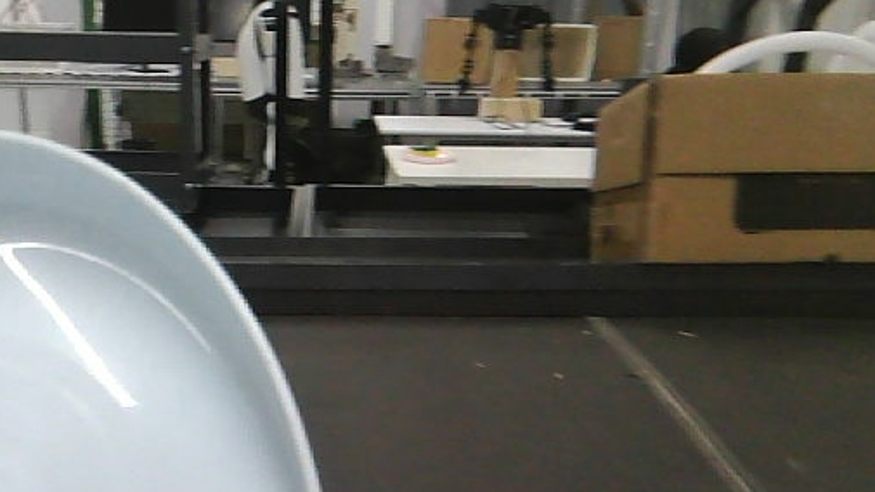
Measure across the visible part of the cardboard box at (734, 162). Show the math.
True span ≈ 25.5 cm
Opposite edges: (734, 75), (734, 260)
Apparent span = 260 - 75 = 185 px
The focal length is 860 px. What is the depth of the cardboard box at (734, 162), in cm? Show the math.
Distance from the camera = focal length * true span / apparent span = 860 * 25.5 / 185 = 118.5 cm
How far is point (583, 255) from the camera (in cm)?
149.1
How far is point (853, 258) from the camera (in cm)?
123.1
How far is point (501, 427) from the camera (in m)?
0.916
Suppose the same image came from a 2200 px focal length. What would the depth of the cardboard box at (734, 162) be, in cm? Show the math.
Distance from the camera = focal length * true span / apparent span = 2200 * 25.5 / 185 = 303.2 cm
